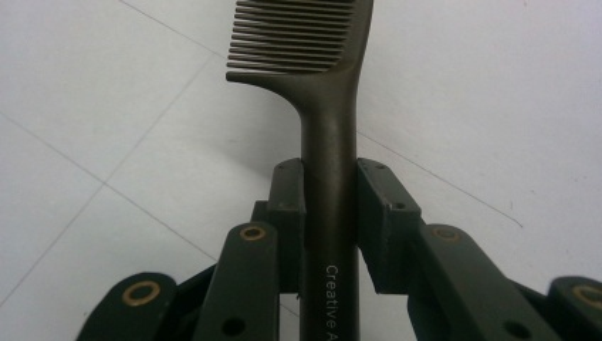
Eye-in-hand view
Prompt: For this image, determine the depth of pixel x=450, y=128. Tell me briefly.
Response: Along the camera's viewing axis, pixel x=450, y=128 is 16.7 cm out.

Prompt: Please determine how far apart pixel x=426, y=175 and pixel x=80, y=78 are. Tell me briefly.
Response: The estimated distance from pixel x=80, y=78 to pixel x=426, y=175 is 19.8 cm.

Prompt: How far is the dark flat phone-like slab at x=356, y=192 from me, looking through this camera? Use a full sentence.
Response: I'd need a view that shows the dark flat phone-like slab, and this one doesn't.

